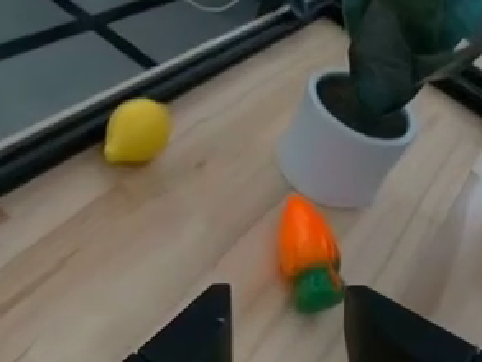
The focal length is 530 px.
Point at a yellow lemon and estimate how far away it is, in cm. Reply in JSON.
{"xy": [137, 130], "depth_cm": 38.3}
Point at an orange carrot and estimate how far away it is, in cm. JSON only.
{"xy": [305, 242], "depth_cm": 36.2}
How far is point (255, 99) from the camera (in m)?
0.510
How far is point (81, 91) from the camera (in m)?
1.739
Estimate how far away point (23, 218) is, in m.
0.341
